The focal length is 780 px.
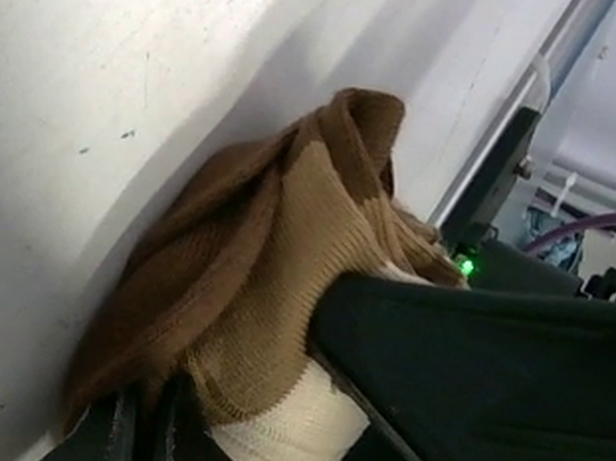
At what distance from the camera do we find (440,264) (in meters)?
0.153

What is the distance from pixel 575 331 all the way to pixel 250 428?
0.058 m

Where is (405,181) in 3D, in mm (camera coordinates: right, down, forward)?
(34, -17, 288)

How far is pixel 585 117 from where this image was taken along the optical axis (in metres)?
0.701

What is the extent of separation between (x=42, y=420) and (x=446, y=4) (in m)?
0.163

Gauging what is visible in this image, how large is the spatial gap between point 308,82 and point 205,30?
0.157 ft

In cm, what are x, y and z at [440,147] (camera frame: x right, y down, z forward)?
(5.0, -3.2, 31.6)

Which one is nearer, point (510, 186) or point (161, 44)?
point (161, 44)

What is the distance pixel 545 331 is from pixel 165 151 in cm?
7.1

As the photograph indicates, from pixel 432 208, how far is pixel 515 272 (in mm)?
58

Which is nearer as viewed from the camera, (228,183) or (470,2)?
(228,183)

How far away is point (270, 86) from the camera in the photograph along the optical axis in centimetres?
15.2

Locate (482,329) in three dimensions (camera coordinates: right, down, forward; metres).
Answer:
(0.029, 0.017, 0.138)

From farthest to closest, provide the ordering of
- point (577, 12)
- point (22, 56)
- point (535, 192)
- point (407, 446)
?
point (535, 192) > point (577, 12) > point (407, 446) > point (22, 56)

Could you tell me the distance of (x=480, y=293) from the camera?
0.140m

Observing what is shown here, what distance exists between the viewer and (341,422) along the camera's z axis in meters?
0.150

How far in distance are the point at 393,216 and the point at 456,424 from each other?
0.038 m

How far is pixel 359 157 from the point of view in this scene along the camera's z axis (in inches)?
5.49

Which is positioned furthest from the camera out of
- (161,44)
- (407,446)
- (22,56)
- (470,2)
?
(470,2)

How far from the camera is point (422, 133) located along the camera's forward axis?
27.9 cm

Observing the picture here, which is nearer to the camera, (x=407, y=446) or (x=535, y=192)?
(x=407, y=446)

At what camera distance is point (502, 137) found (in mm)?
414

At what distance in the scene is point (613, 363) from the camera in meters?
0.137
